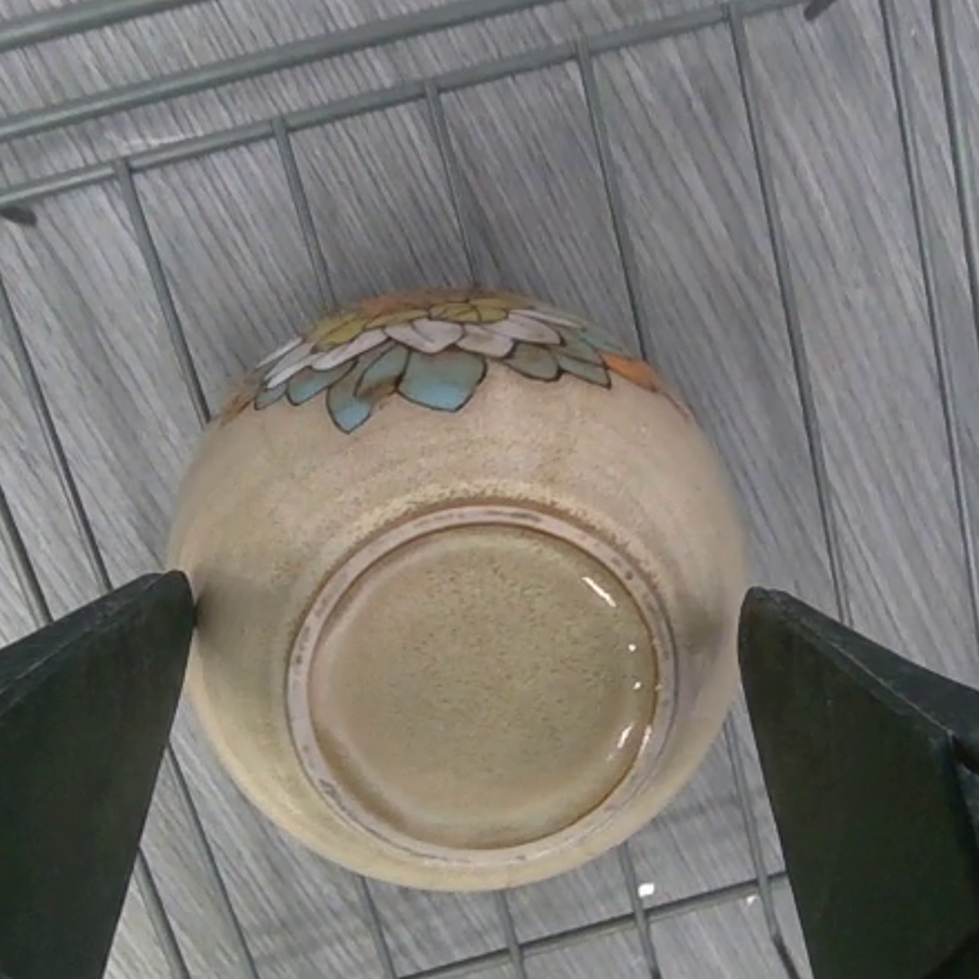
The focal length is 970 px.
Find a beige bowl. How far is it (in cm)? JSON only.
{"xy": [453, 545], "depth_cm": 13.5}
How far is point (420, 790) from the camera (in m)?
0.143
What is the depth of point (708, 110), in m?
0.211
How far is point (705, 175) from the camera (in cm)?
21.4
